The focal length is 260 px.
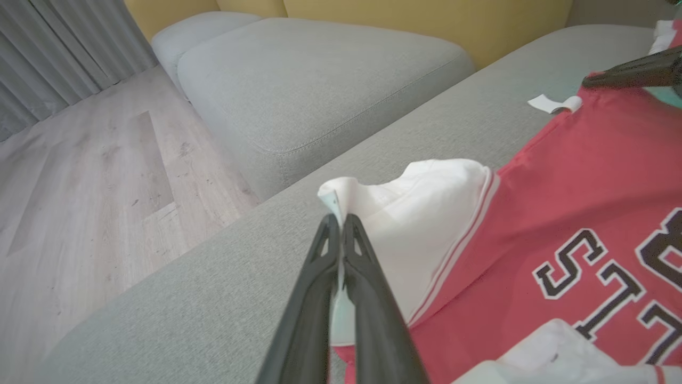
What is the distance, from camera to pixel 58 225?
3.423ft

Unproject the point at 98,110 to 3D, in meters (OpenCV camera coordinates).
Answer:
(-1.956, -0.753, 2.017)

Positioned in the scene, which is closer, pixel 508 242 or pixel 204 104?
pixel 508 242

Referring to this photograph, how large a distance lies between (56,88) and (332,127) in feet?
10.901

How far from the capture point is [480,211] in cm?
15.1

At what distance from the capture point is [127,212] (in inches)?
39.29

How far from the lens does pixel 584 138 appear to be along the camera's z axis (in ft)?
0.817

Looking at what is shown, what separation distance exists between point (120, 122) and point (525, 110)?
2256 millimetres

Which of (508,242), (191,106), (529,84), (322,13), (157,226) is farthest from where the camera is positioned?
(191,106)

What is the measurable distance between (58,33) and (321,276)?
354.5 centimetres

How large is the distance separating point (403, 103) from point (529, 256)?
403mm

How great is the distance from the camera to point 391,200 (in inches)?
5.10

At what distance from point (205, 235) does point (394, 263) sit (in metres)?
0.833

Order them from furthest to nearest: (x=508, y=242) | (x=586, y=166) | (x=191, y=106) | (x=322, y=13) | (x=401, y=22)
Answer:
(x=191, y=106) → (x=322, y=13) → (x=401, y=22) → (x=586, y=166) → (x=508, y=242)

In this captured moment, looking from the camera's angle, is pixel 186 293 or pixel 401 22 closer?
pixel 186 293

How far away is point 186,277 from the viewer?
0.270 m

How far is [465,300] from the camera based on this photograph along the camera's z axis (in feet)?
0.591

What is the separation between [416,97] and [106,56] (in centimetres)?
326.5

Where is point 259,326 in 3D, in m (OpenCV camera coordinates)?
(-0.065, 0.099, 0.206)

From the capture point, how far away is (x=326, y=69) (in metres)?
0.575

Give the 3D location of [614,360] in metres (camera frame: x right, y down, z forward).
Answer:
(0.159, 0.091, 0.139)

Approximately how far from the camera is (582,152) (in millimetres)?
237
